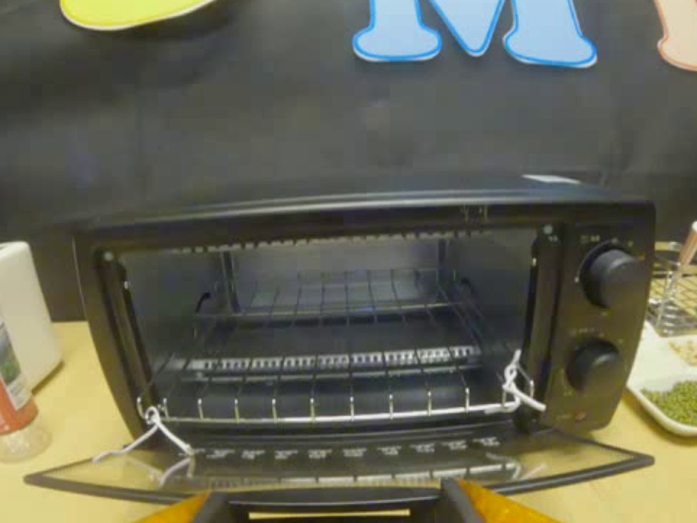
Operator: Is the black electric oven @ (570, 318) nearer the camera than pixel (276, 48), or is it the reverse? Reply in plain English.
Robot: Of the black electric oven @ (570, 318) and pixel (276, 48), the shallower in depth is the black electric oven @ (570, 318).
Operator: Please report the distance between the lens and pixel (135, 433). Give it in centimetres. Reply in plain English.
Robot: In this image, the depth of pixel (135, 433) is roughly 29.5 cm.
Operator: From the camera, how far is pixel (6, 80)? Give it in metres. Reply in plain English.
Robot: The range from the camera to pixel (6, 80) is 0.502 m.
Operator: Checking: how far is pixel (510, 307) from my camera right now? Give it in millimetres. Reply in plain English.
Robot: Pixel (510, 307) sits 306 mm from the camera.
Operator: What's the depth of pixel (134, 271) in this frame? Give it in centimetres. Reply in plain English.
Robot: Pixel (134, 271) lies at roughly 27.5 cm from the camera.
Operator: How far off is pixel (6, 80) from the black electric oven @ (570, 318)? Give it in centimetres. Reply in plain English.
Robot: The real-world distance between the black electric oven @ (570, 318) and pixel (6, 80) is approximately 77.0 cm.
